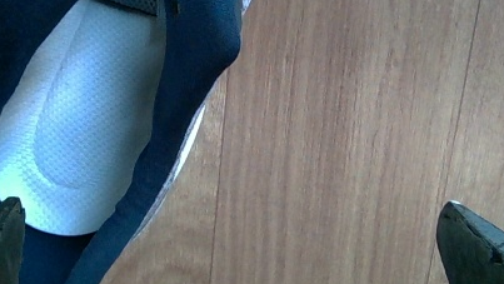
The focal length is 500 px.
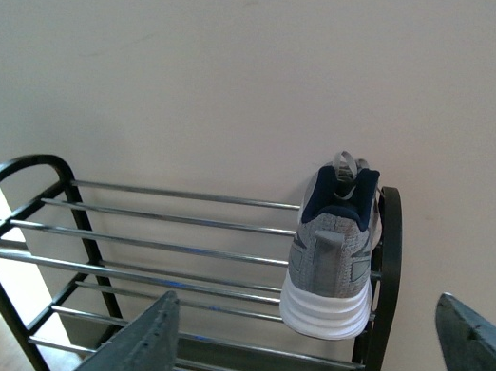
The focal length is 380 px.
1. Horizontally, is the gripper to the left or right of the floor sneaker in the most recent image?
left
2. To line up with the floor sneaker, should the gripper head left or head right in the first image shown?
left
